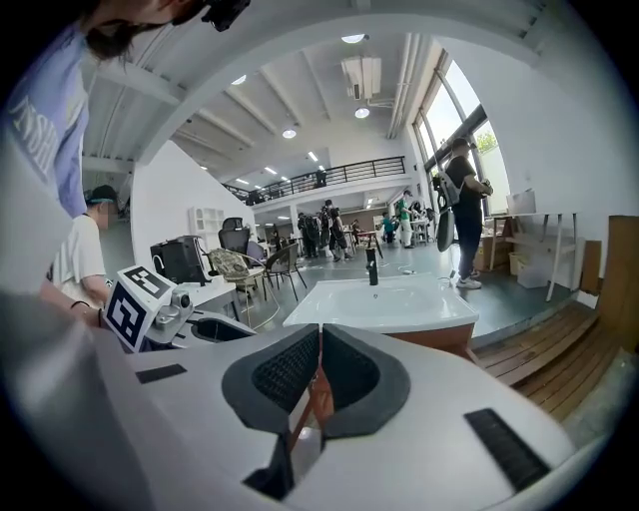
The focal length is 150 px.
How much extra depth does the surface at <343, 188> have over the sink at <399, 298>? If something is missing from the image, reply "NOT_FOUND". 5.48 m
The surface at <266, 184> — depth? 7.11 m
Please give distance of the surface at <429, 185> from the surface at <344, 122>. 4.49 m
